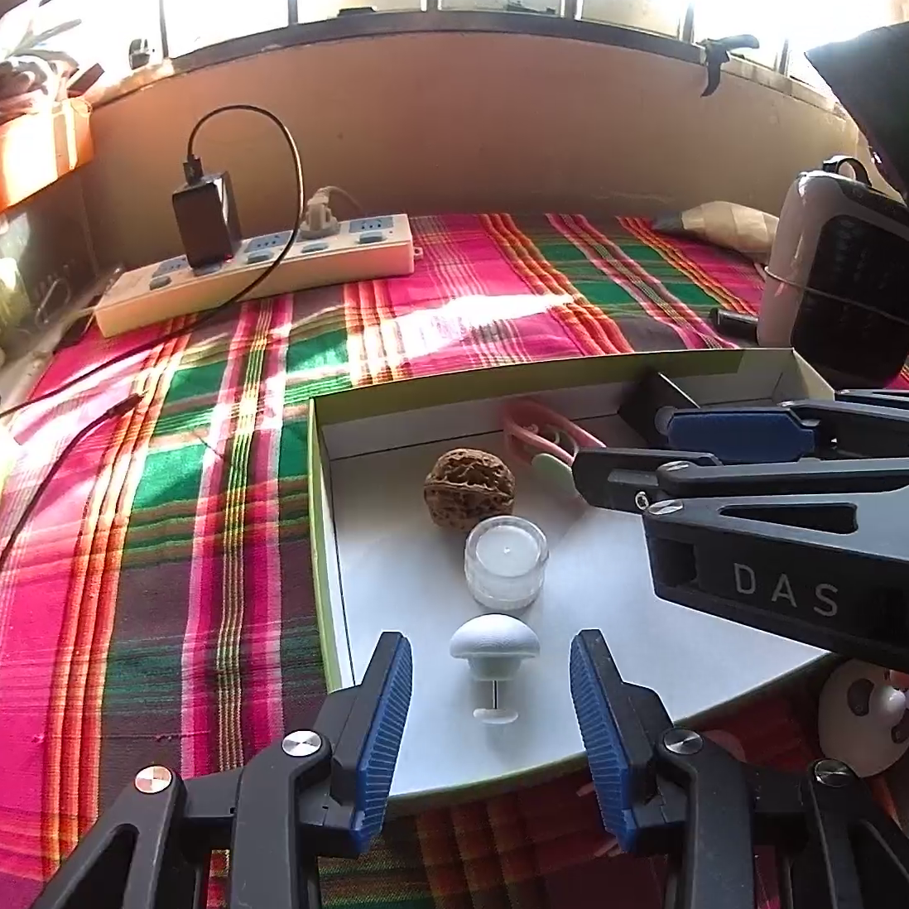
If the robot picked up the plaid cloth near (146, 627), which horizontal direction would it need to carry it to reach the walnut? right
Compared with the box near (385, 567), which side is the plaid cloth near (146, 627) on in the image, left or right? left
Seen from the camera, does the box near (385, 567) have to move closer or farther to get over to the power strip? farther
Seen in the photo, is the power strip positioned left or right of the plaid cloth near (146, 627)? right
